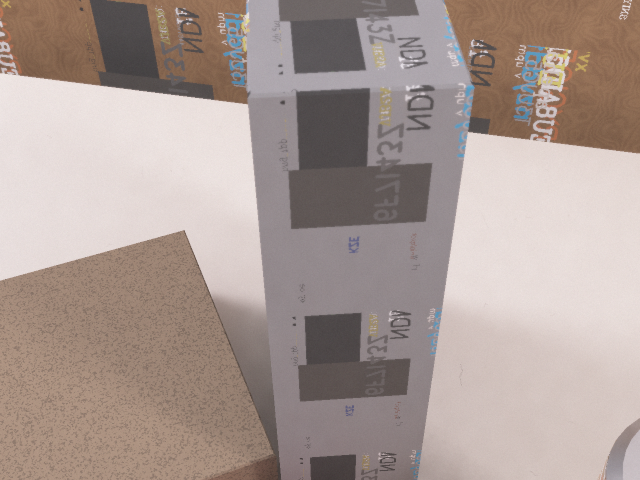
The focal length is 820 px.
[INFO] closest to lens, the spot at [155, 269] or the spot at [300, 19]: The spot at [300, 19]
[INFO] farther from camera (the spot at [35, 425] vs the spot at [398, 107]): The spot at [35, 425]
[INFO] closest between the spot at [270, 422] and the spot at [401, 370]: The spot at [401, 370]
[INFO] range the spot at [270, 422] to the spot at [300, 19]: 23.9 centimeters
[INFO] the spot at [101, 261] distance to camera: 42.3 centimeters
